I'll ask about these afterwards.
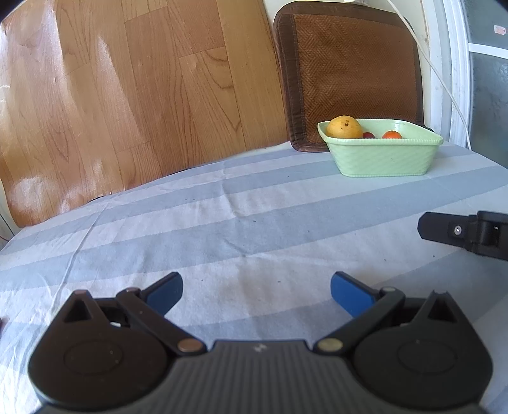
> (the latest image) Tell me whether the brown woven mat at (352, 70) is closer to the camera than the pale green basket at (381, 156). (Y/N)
N
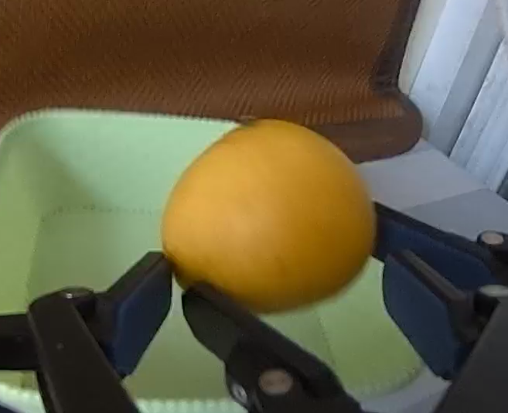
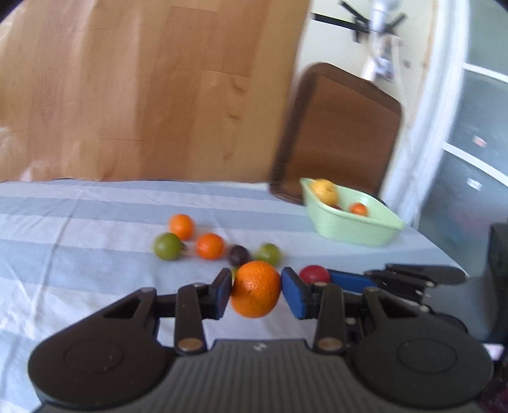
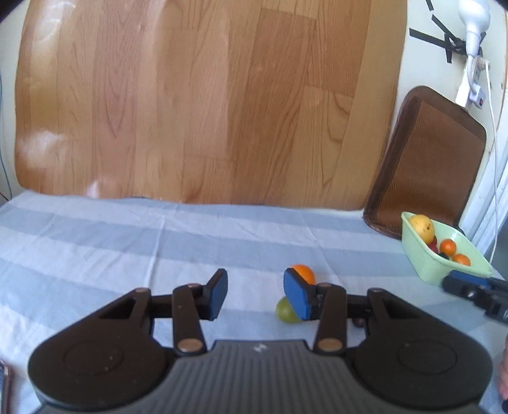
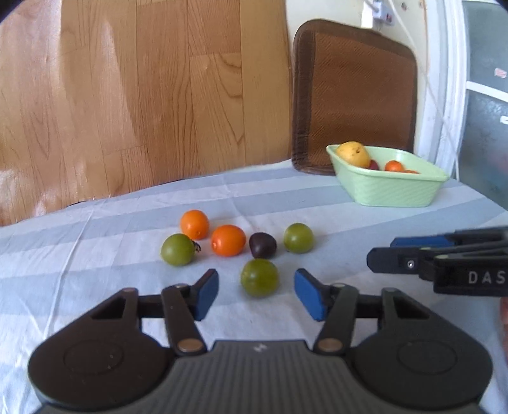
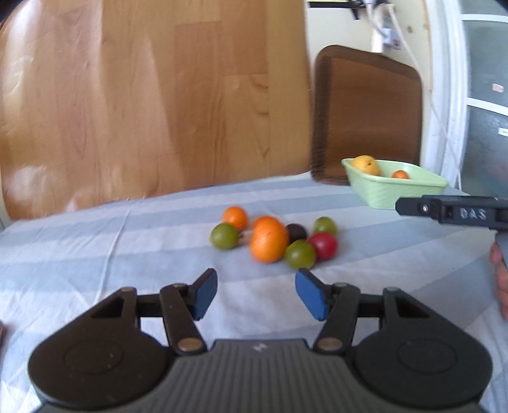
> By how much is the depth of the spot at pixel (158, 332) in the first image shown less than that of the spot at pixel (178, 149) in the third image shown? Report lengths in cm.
36.4 centimetres
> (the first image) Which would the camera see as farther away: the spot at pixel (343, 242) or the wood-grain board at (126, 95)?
the wood-grain board at (126, 95)
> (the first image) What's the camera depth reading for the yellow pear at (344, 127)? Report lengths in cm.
34.1 centimetres
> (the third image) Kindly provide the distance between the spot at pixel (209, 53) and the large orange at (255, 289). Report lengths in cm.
41.0 centimetres
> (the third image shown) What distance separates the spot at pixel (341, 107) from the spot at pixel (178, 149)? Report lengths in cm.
36.1 centimetres
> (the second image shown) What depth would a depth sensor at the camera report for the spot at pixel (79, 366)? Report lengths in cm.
8.0 centimetres
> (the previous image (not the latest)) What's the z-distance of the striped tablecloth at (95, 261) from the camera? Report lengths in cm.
20.6 centimetres
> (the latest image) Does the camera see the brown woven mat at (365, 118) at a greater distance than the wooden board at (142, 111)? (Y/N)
Y
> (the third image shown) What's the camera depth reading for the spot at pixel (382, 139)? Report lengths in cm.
56.4 centimetres
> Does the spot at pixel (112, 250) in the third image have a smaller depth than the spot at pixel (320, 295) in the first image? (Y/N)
N
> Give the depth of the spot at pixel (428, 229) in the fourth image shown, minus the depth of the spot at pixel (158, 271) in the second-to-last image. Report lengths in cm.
14.5 centimetres
